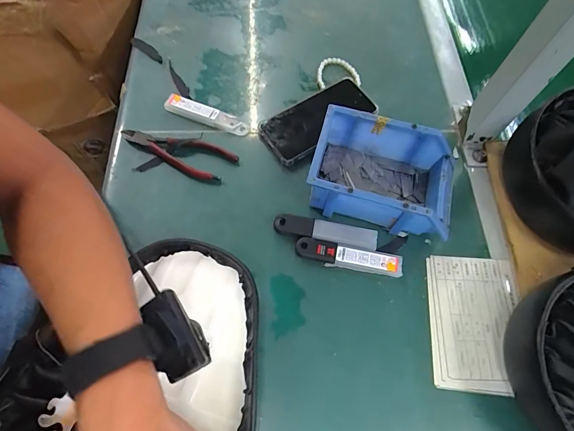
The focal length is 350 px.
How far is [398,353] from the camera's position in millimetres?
397

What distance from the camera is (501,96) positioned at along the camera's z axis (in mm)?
438

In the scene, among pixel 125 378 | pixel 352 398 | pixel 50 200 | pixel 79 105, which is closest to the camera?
pixel 125 378

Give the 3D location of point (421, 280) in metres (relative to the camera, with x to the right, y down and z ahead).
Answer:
(0.165, 0.080, 0.434)

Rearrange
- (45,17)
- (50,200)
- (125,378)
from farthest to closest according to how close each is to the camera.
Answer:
(45,17)
(50,200)
(125,378)

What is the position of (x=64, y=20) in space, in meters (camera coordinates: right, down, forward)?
(-0.372, -0.327, 0.595)

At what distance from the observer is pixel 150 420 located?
0.778 feet

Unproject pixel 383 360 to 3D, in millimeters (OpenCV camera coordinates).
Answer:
(107, 161, 393)

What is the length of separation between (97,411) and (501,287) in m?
0.44

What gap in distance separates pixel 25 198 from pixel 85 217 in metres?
0.04

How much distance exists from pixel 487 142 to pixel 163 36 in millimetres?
537

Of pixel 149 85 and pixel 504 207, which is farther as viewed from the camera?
pixel 149 85

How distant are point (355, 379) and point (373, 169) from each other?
26.8cm

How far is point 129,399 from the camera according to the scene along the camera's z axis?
232 mm

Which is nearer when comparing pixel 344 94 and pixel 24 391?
pixel 24 391

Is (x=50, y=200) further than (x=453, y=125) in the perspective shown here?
No

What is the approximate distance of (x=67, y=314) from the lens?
242 mm

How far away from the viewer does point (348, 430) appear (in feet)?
1.21

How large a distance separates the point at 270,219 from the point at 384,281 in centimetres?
16.1

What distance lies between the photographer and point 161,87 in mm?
544

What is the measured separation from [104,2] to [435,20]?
59.6 cm

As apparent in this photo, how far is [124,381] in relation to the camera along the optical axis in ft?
0.77

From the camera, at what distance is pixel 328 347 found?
1.308 ft
